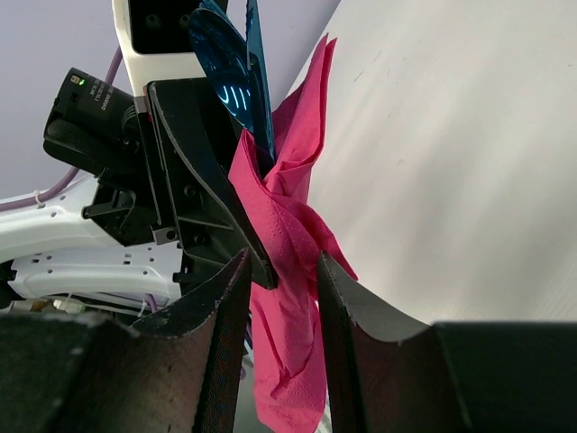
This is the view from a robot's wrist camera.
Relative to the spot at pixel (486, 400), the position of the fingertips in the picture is higher.
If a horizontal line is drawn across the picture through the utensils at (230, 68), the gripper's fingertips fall below it.
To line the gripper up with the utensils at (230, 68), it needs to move 2.4 centimetres left.
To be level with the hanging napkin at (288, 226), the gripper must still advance 1.0 centimetres.
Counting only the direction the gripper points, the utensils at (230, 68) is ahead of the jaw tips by 6.6 centimetres.
